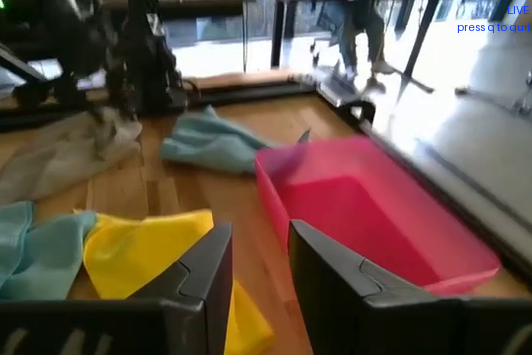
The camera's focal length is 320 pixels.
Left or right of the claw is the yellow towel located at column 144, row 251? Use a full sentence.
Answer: To line up with the yellow towel located at column 144, row 251, the gripper must shift left.
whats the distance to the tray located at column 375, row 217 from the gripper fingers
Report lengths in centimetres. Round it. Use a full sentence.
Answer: The tray located at column 375, row 217 sits 40 cm from the gripper's fingertips.
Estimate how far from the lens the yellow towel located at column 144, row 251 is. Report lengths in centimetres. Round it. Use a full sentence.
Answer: The yellow towel located at column 144, row 251 has a depth from the camera of 36 cm.
